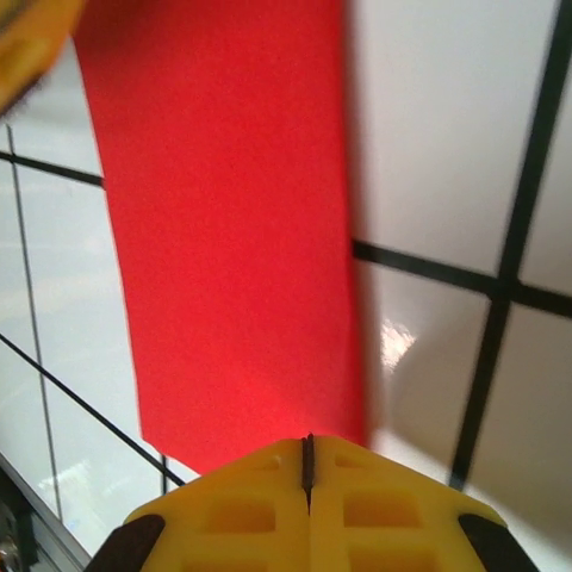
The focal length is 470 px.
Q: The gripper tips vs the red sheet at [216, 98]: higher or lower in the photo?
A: Lower
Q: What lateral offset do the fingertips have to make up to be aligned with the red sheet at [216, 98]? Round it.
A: 0.02 metres left
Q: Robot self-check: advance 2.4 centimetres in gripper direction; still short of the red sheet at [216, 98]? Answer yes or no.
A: Yes
